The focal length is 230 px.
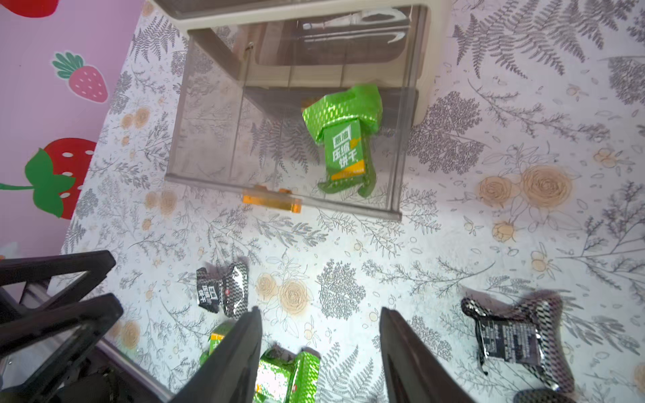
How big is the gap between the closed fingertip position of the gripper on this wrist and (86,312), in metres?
0.141

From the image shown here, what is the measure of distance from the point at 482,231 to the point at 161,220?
45.5 centimetres

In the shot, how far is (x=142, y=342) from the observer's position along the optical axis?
13.79 inches

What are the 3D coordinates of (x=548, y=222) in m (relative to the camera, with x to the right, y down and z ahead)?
(0.220, 0.022, 0.215)

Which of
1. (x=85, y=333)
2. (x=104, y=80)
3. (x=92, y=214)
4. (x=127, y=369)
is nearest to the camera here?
(x=85, y=333)

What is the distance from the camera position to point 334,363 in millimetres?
256

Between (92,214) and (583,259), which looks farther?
(92,214)

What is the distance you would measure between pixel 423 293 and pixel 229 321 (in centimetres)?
25.1

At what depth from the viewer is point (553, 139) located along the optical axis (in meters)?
0.224

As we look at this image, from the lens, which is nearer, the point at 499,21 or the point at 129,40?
the point at 499,21

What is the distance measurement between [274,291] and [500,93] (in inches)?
13.34

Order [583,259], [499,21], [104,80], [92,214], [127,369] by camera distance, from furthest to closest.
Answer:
[104,80], [92,214], [127,369], [499,21], [583,259]

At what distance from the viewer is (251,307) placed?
30.0 centimetres

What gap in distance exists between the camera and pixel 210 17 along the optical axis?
16.9 cm

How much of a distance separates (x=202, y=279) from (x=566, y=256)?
1.310 feet

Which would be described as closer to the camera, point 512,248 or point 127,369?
point 512,248

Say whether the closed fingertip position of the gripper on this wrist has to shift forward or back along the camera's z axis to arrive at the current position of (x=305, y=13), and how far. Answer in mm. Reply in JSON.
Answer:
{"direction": "forward", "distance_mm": 54}

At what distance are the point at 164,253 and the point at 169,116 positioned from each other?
227 mm

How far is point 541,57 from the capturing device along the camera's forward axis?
0.237 metres

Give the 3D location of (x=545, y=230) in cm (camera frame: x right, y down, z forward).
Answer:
(21.7, 3.0, 21.5)

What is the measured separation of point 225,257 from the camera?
326 millimetres

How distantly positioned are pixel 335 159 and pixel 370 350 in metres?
0.201

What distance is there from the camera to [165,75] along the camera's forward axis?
1.412 feet

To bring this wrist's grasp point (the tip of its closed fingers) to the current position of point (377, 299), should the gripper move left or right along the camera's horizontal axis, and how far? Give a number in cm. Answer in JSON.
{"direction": "right", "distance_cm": 6.6}

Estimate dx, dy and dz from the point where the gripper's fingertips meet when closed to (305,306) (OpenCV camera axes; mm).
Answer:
(-15, 73, 182)

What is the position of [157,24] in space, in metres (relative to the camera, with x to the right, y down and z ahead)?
(-0.330, -0.332, 0.464)

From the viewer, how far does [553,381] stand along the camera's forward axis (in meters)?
0.190
